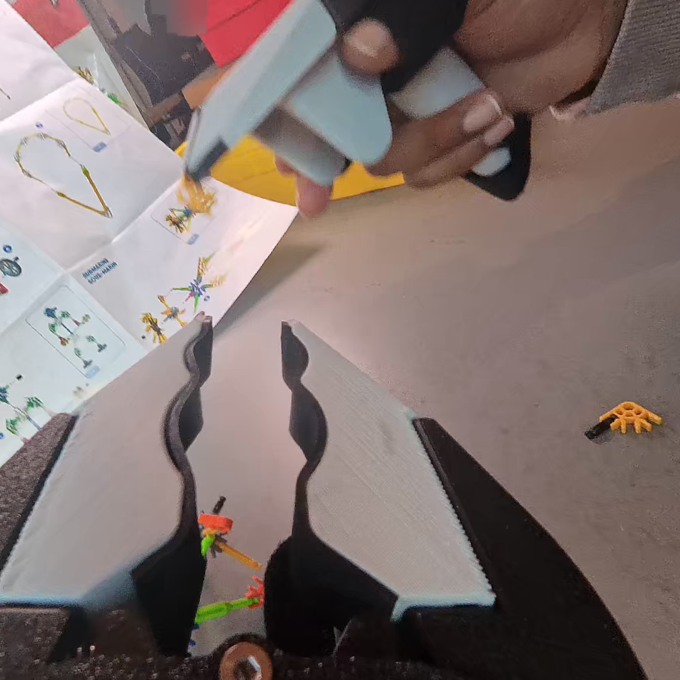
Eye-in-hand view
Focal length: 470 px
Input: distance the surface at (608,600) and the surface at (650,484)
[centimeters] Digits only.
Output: 5.0
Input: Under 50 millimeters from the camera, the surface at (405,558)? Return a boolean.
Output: false
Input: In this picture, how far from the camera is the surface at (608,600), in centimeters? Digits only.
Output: 17.6
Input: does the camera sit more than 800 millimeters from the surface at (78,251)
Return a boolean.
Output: false
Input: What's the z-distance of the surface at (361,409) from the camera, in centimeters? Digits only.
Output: 10.0
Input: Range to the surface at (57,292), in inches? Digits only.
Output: 14.4
